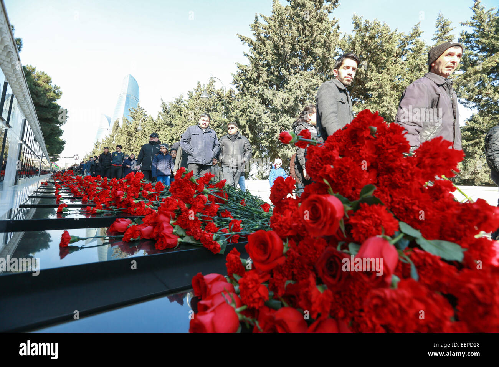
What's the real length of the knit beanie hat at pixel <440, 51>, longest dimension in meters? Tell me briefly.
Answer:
Approximately 0.24 m.
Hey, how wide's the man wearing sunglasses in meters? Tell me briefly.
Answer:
Maybe 0.48 m.
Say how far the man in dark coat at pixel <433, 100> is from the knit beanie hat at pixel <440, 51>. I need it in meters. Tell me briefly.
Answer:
I'd say 0.35 m.
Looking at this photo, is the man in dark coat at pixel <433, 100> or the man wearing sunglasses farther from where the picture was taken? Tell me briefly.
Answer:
Probably the man wearing sunglasses.
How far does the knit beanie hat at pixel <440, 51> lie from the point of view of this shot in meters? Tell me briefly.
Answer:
About 2.26 m.
